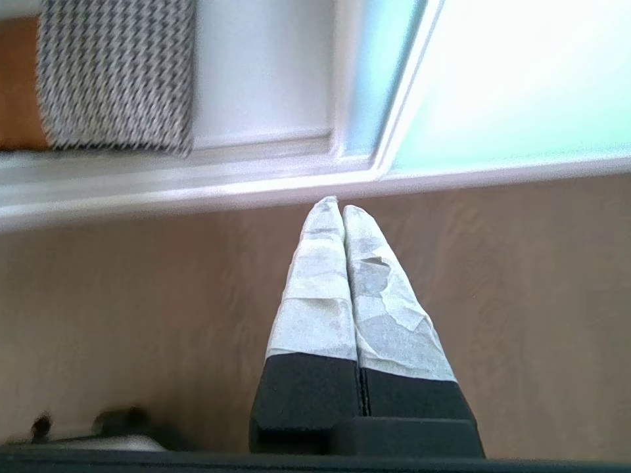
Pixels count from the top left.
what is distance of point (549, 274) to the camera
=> 79 cm
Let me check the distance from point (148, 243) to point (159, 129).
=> 24 cm
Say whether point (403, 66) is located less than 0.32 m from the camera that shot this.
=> no
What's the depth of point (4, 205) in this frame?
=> 74 cm
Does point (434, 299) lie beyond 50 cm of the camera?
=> yes
